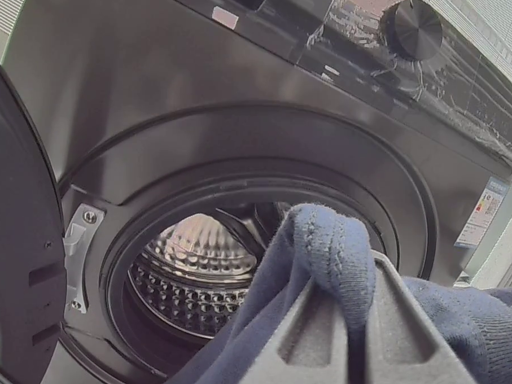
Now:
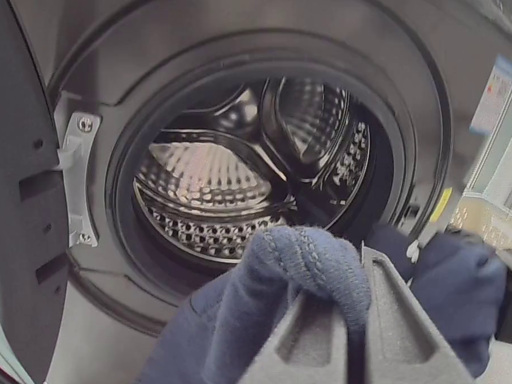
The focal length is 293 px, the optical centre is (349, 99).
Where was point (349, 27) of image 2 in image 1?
[345, 157]
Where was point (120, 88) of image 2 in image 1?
[125, 191]
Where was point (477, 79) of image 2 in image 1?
[466, 201]
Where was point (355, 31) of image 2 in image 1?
[350, 161]
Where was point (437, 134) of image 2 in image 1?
[421, 249]
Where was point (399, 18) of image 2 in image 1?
[395, 150]
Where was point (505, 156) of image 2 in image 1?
[500, 240]
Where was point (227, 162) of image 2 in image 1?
[217, 233]
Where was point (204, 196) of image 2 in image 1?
[189, 262]
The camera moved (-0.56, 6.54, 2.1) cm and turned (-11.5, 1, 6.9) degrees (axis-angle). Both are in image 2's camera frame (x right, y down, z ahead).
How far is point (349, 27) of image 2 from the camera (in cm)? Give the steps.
Match in image 1: (345, 157)
Lens distortion: small
Without the rotation = (345, 157) rotated by (11.5, -1, -6.9) degrees = (343, 98)
Shift in y = 98 − 27 = 71 px
Pixels from centre = 98 − 99 = -1 px
Depth = (focal length × move down − pixels from centre × move ahead) / shift = (293 × 6.54 − (-1) × 2.1) / 71 = (1916.22 − (-2.1)) / 71 = 1918.32 / 71 = 27.0 cm
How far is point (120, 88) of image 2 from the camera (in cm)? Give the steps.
Match in image 1: (125, 191)
Lens distortion: too large to triangulate
Depth by eye ≈ 18.6 cm
